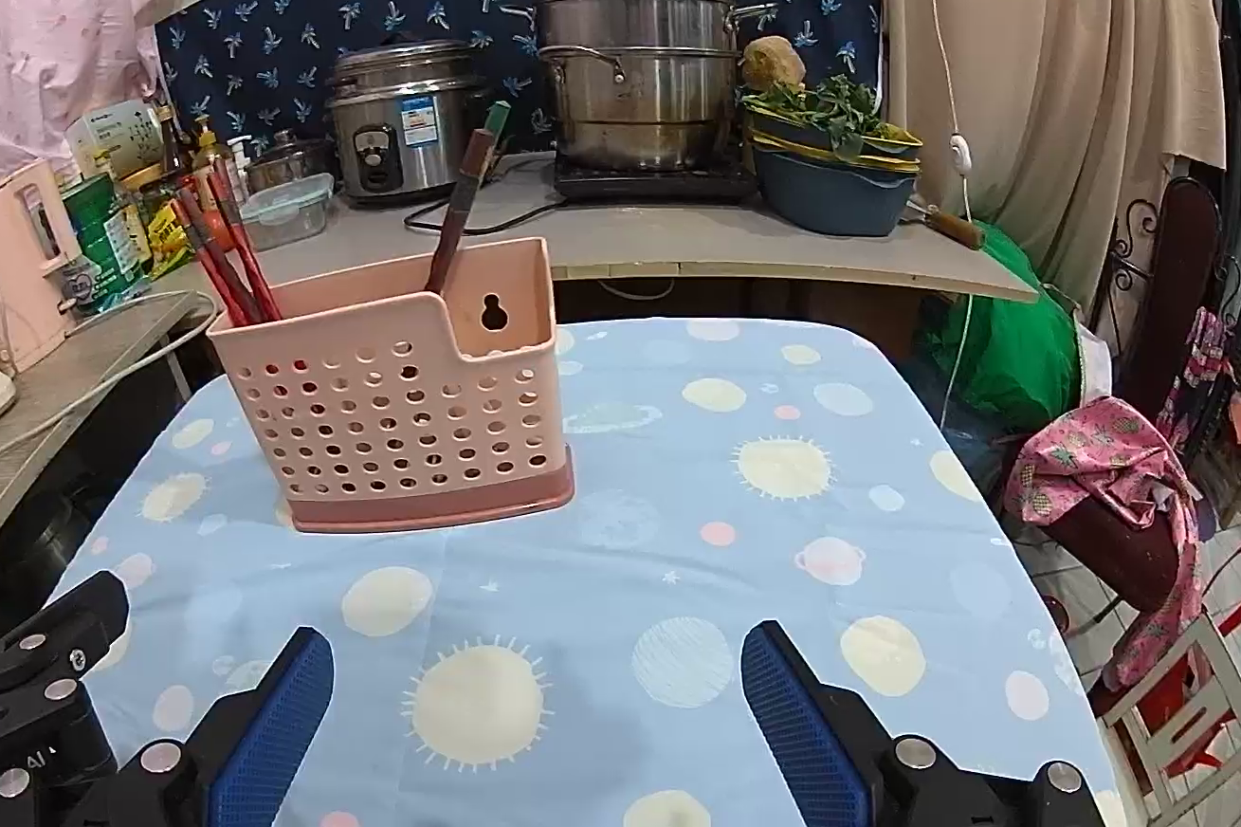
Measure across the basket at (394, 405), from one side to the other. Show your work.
Actual size ≈ 16.0 cm
Edge pixels: (374, 263), (418, 526)
Apparent size = √((418 − 374)² + (526 − 263)²) = 267 px
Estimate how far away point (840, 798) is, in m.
0.062
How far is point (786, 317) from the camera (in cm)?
68.5
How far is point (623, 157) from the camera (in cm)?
69.9
